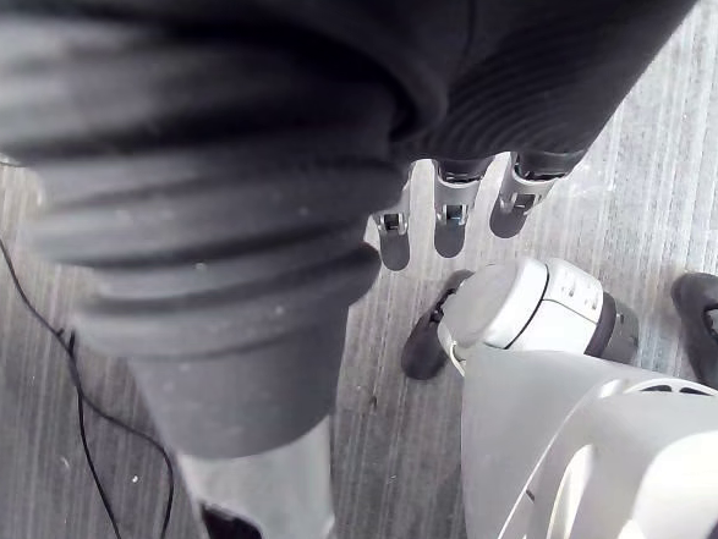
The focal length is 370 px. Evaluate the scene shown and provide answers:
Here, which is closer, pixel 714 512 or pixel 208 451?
pixel 208 451

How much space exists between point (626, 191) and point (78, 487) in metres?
1.127

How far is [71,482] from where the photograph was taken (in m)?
0.715

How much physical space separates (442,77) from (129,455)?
87.6cm

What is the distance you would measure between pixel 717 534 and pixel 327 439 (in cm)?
9.3

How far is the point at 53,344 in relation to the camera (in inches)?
27.69

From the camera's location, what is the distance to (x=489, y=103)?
0.078 metres

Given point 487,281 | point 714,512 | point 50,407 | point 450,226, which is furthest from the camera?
point 50,407

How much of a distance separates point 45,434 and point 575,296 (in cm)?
96.3

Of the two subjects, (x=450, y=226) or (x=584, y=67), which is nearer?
(x=584, y=67)

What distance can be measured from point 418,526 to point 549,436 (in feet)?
2.009

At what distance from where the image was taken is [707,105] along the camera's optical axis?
0.540m

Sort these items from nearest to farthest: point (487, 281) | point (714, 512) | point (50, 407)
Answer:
1. point (714, 512)
2. point (487, 281)
3. point (50, 407)

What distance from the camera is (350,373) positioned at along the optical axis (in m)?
0.617

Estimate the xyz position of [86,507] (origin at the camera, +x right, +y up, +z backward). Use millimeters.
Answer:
(-556, -487, -714)

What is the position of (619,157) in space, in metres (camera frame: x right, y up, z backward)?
(0.386, 0.165, -0.556)

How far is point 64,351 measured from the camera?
0.700 metres

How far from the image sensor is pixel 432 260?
1.938 feet

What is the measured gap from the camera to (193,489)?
2.45 inches

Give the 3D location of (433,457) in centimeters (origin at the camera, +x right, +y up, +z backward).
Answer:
(12.7, -32.0, -60.4)

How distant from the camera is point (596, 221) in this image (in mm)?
562

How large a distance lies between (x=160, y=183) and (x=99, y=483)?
0.937m
